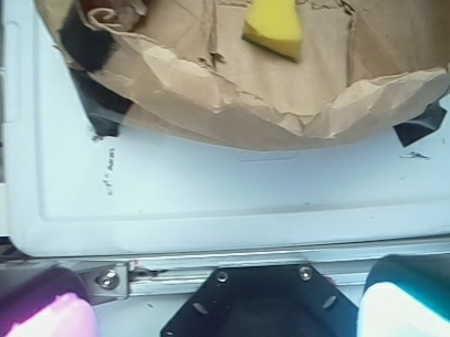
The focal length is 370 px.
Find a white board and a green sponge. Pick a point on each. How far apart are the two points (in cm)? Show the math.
White board: pixel (267, 189), depth: about 27.7 cm
Green sponge: pixel (274, 10), depth: about 25.6 cm
Offset across the image: about 12.8 cm
Depth offset = 27.7 - 25.6 = 2.1 cm
Total distance = sqrt(offset across the image^2 + depth offset^2) = sqrt(12.8^2 + 2.1^2) = 13.0 cm
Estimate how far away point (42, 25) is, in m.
0.293
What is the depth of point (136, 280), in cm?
27.7
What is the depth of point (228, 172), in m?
0.279
